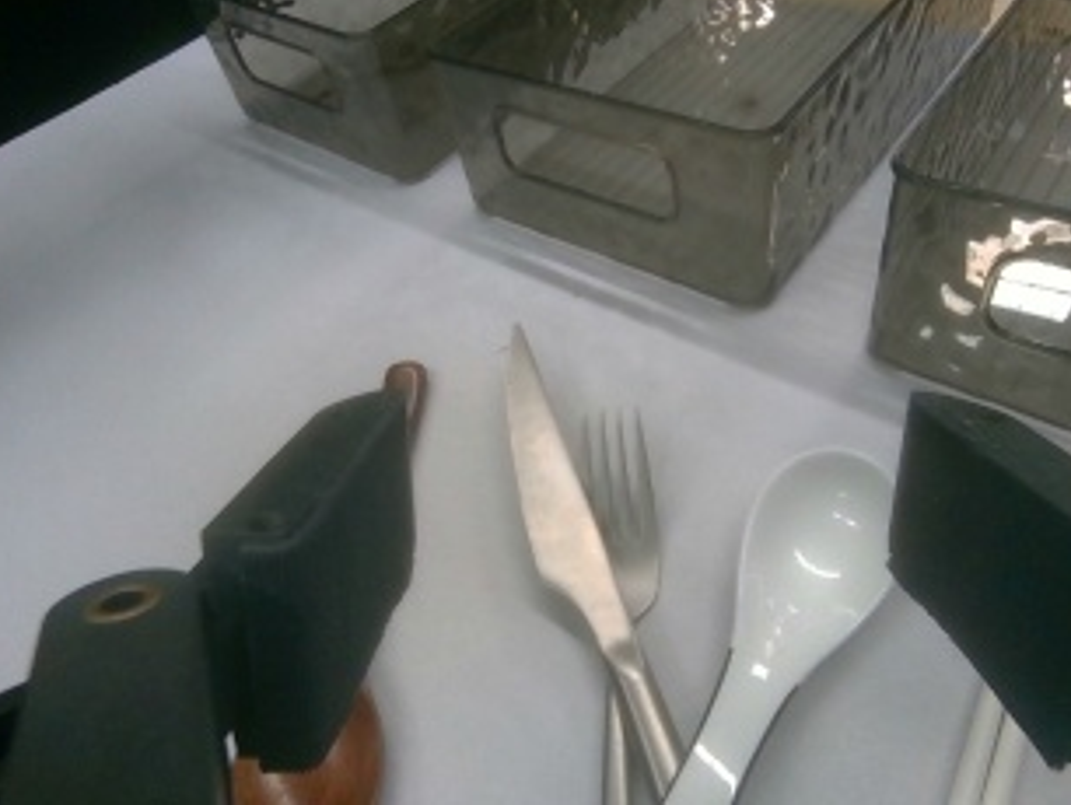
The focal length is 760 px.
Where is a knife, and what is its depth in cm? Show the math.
Position in the image: (554, 491)
Edge pixels: (544, 578), (606, 555)
Size in the image = √((606 − 544)² + (578 − 555)²) = 66 px
True size ≈ 1.9 cm
Distance from the camera = focal length × true size ÷ size in the image = 760 × 1.9 ÷ 66 = 21.9 cm
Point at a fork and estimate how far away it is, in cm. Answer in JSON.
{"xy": [624, 481], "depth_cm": 24.6}
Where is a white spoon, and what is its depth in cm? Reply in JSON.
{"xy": [796, 572], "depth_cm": 20.6}
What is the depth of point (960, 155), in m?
0.27
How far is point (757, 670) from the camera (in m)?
0.19
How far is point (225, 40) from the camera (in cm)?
39.4
